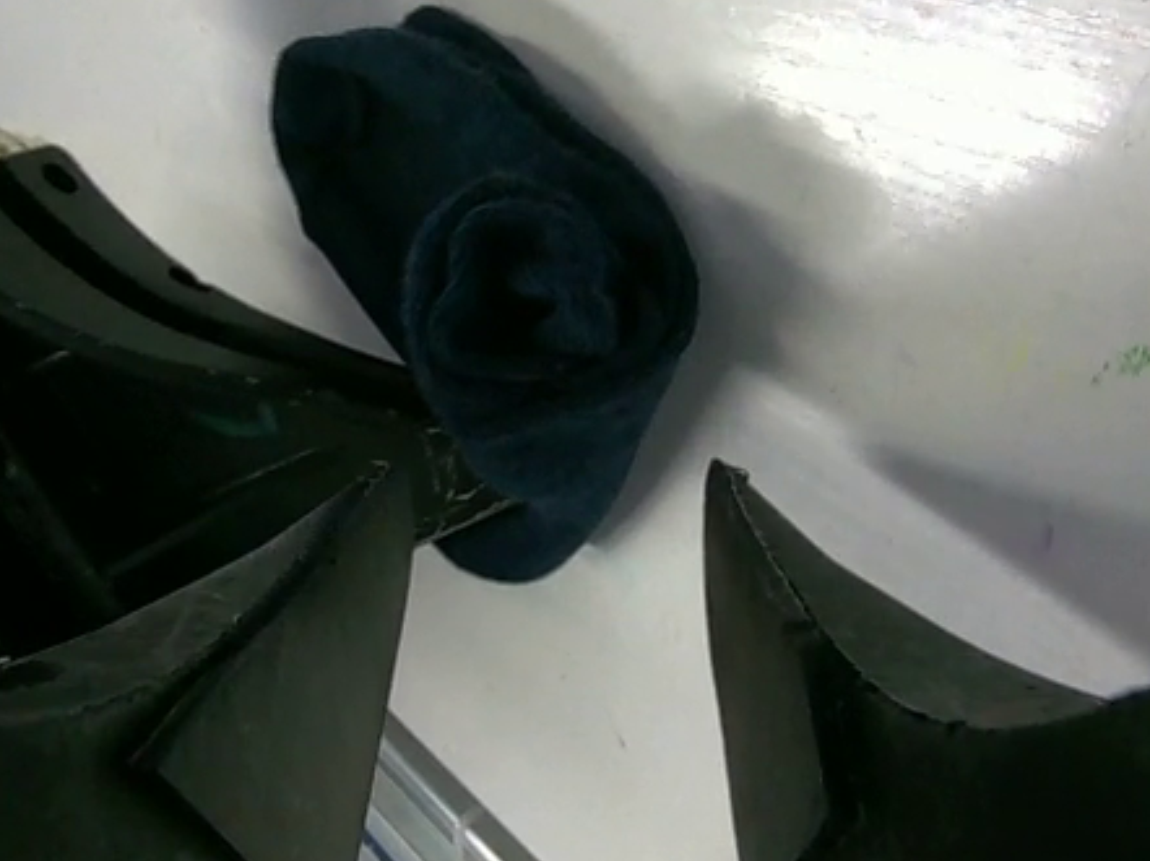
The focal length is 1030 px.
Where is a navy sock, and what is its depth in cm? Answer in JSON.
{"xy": [503, 243], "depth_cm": 15.5}
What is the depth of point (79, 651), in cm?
8.3
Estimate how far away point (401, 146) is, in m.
0.188
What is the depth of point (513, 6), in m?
0.178
